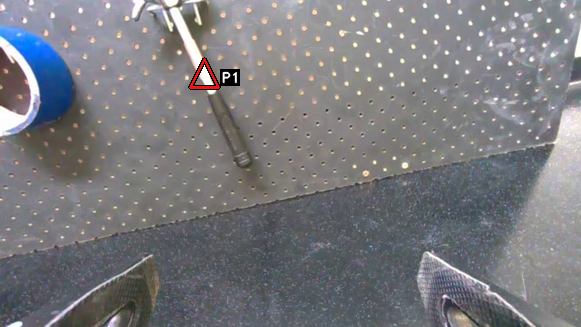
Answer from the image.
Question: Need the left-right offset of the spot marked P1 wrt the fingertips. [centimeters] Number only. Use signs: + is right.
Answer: -8.8

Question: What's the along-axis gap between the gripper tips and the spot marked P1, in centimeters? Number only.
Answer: 22.6

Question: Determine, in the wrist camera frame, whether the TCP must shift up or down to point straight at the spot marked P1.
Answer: up

